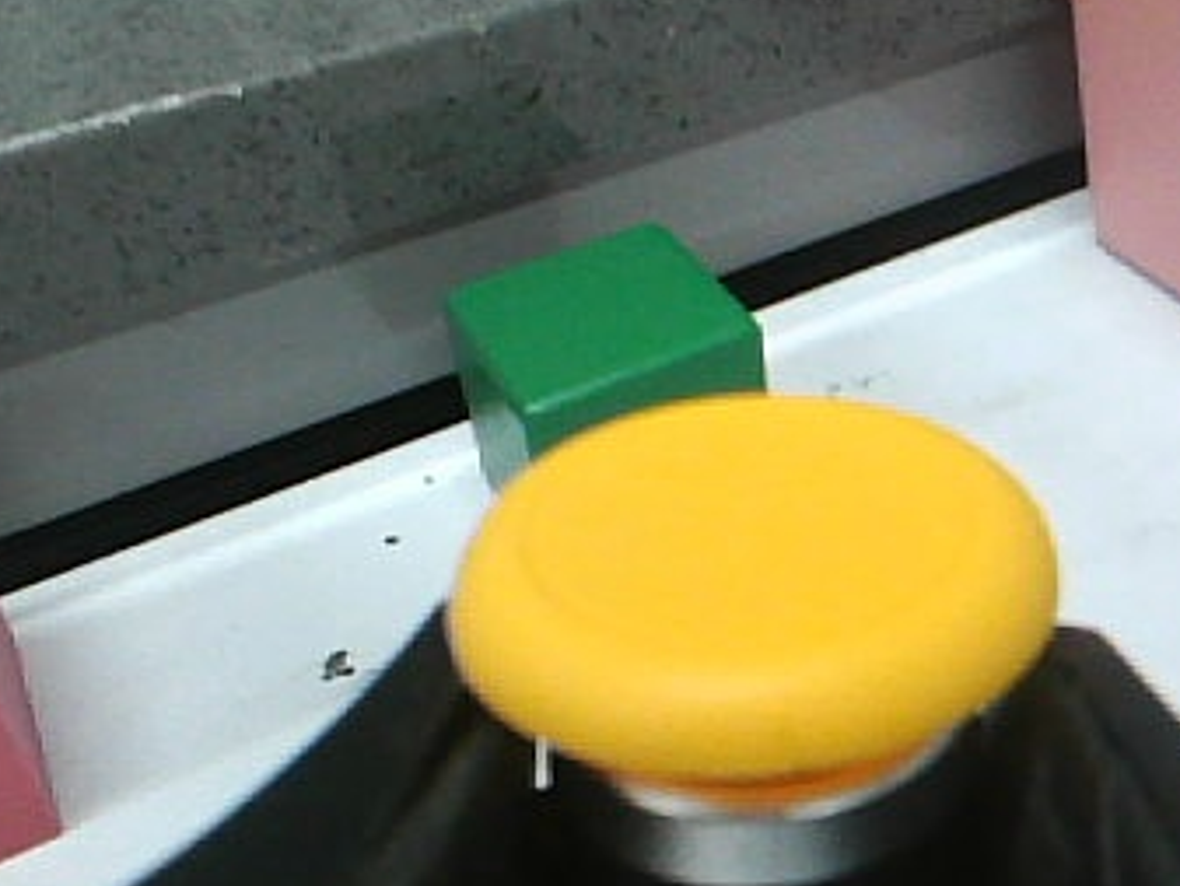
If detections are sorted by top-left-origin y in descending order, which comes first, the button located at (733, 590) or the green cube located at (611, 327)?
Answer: The button.
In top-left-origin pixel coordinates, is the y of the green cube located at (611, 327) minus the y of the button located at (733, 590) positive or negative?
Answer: Negative.
